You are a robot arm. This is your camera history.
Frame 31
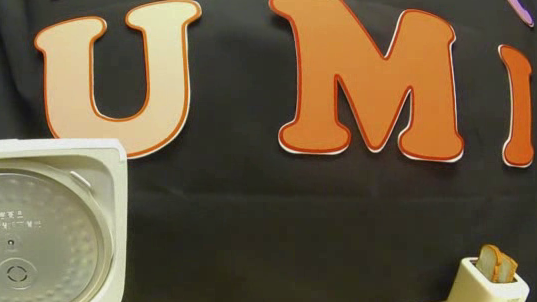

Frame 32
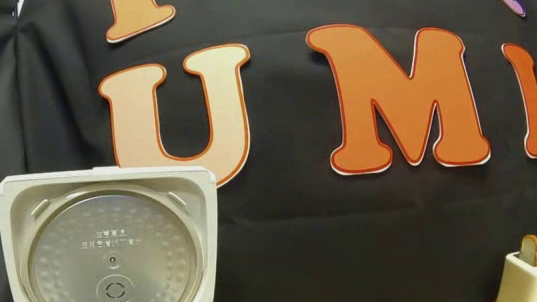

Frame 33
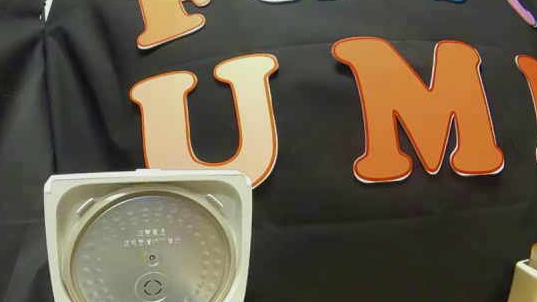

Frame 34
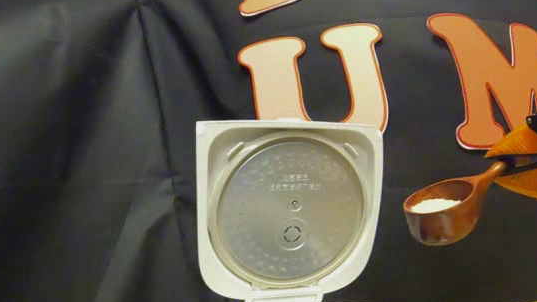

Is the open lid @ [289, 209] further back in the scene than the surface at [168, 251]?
no
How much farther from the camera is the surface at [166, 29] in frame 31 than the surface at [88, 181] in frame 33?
19.7 cm
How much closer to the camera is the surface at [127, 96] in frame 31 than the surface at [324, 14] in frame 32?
9.6 cm
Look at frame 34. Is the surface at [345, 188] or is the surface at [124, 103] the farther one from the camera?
the surface at [124, 103]
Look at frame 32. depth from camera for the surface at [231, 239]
59.1 cm
